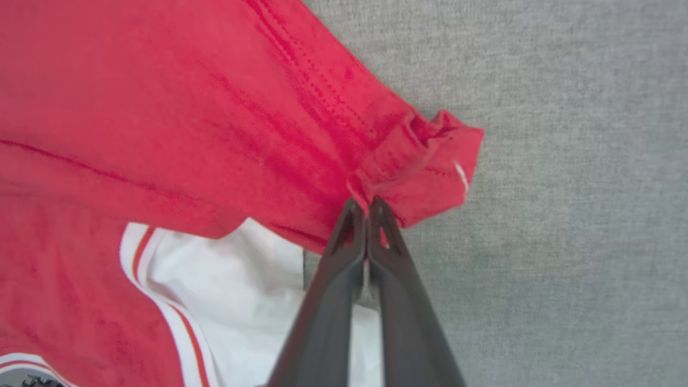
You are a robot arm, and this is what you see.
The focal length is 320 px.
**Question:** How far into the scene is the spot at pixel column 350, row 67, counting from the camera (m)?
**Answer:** ~0.112m

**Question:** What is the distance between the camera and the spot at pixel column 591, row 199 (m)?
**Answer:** ~0.114m

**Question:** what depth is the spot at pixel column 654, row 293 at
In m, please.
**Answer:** ~0.119m

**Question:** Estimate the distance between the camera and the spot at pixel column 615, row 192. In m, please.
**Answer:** ~0.112m

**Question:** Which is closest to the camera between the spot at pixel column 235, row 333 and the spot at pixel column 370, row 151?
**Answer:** the spot at pixel column 370, row 151

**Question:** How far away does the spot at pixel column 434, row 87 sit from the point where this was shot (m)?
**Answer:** ~0.113m

